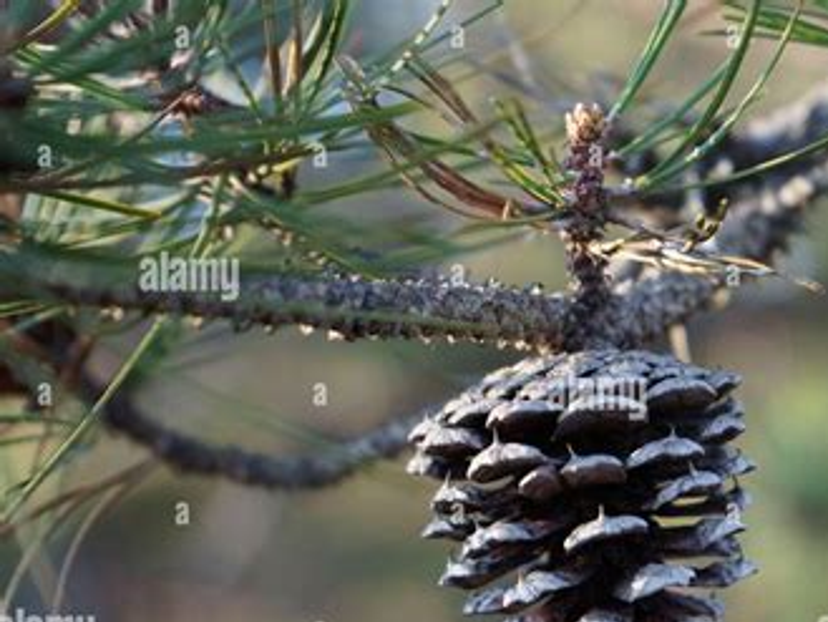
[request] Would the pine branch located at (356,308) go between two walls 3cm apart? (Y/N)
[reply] Y
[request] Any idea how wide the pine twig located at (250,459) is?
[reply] Somewhere near 0.7cm.
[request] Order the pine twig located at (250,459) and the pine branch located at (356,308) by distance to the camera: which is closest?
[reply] The pine branch, it seems.
